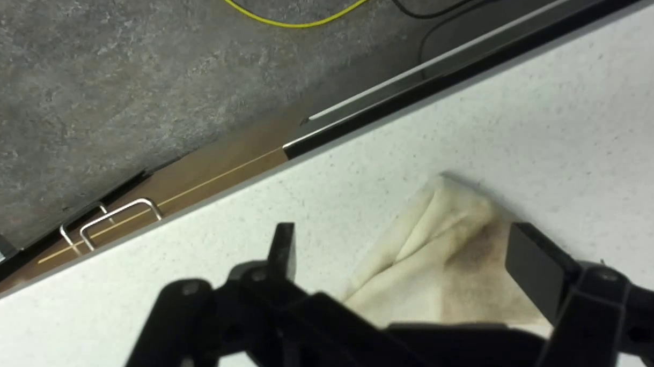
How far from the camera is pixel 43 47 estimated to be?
1.166 meters

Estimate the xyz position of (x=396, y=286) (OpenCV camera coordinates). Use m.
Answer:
(0.058, 0.086, 0.330)

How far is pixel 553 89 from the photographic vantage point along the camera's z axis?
0.913ft

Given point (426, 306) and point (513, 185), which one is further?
point (426, 306)

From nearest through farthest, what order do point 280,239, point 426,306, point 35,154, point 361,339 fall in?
1. point 361,339
2. point 280,239
3. point 426,306
4. point 35,154

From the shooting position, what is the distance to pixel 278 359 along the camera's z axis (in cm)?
10.4

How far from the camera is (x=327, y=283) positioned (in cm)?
34.6

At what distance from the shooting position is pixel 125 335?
1.254ft

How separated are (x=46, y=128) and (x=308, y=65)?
87.2 centimetres

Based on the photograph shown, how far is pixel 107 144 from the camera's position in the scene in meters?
1.270

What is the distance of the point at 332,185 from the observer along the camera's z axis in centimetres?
31.4

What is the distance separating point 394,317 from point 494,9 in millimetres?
610

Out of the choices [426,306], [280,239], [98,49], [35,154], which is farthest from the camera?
[35,154]

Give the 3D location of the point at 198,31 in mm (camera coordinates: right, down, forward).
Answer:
(-368, -437, 1127)

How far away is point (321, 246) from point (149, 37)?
1.069m

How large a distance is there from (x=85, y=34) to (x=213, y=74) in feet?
1.271

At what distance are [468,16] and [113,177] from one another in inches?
45.98

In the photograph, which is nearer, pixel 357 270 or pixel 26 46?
pixel 357 270

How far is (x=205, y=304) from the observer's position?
102 mm

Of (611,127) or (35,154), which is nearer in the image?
(611,127)

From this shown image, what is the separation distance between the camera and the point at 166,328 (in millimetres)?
93

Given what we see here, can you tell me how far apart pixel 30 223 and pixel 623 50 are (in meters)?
1.701

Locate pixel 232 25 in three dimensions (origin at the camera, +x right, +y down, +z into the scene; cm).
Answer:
(-26.9, -44.7, 111.5)
